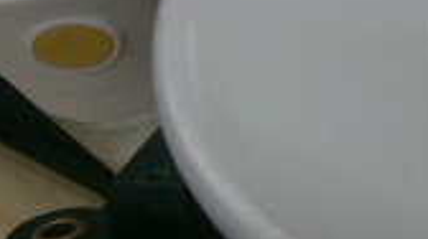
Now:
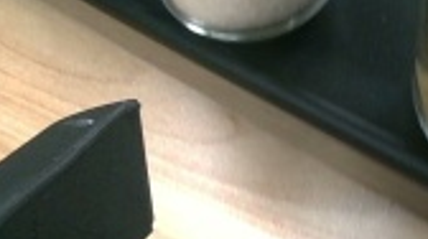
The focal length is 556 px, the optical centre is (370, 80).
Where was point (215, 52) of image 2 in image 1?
hidden
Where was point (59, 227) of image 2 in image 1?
on the gripper
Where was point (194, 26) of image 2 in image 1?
hidden
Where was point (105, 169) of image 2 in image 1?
on the gripper
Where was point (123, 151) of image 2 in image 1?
on the gripper
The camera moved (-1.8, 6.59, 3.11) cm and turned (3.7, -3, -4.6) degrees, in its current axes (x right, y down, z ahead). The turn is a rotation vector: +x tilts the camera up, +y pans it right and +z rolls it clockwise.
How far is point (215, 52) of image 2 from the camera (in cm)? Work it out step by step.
Match in image 1: hidden, so can't triangulate
Depth ≈ 17.1 cm
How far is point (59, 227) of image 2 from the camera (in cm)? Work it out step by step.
Match in image 1: it moves with the camera, so can't triangulate
Depth ≈ 6.6 cm
